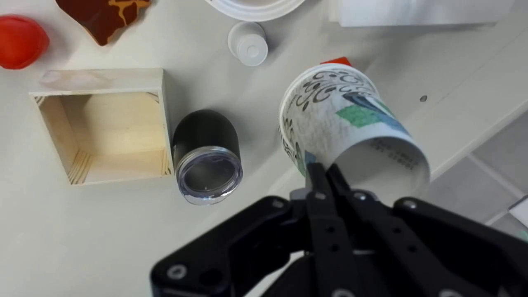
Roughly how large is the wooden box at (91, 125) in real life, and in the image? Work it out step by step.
True size: about 13.7 cm
Edge pixels: (47, 130), (167, 118)
Size in pixels = sqrt((167 - 47)^2 + (130 - 118)^2) = 121 px
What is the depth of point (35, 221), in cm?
48.7
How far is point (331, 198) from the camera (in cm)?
12.6
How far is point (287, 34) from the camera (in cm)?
40.5
